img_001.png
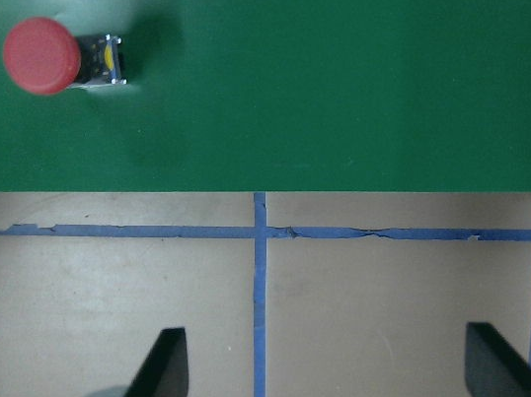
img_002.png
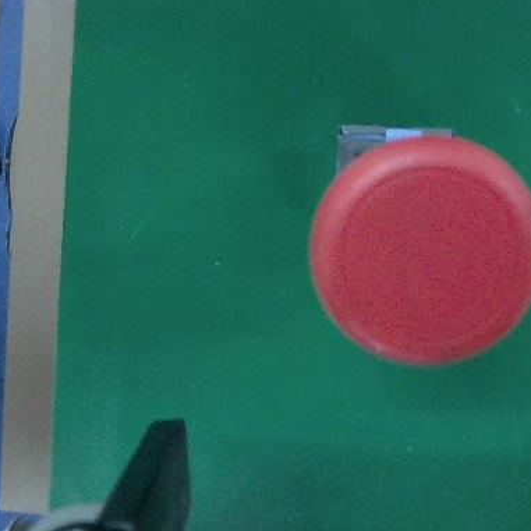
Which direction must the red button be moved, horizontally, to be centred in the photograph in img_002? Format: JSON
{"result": "left"}

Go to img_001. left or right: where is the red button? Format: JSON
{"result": "left"}

